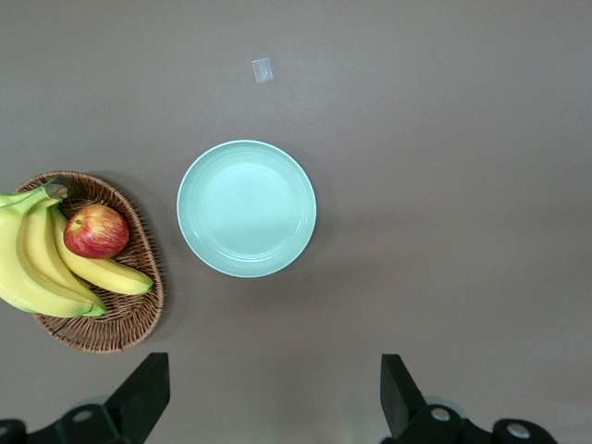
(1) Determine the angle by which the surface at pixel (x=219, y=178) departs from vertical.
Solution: 86 deg
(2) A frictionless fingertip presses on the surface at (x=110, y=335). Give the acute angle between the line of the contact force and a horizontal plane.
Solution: 62 deg
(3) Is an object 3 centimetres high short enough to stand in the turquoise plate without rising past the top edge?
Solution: No
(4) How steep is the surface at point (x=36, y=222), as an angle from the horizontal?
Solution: 50 deg
